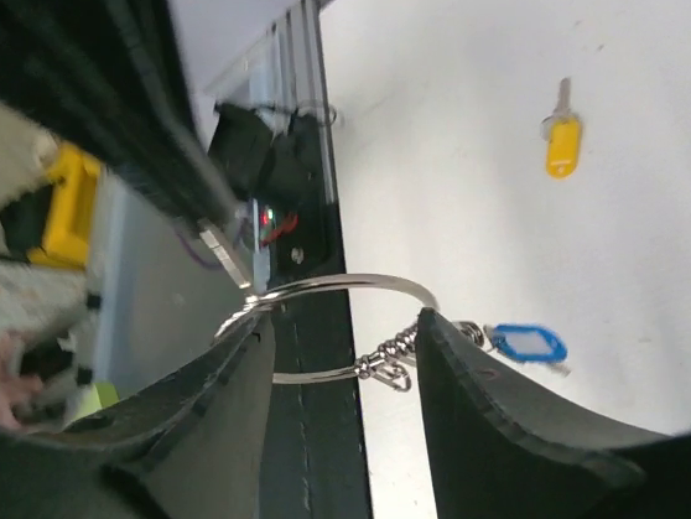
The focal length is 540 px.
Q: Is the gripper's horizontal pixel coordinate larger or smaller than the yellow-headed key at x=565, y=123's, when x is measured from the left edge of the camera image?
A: smaller
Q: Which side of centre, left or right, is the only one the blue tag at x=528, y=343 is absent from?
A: left
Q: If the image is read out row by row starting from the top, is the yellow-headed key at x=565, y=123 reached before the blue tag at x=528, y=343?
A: yes
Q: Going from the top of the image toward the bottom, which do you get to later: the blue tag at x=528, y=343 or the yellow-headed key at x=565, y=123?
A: the blue tag
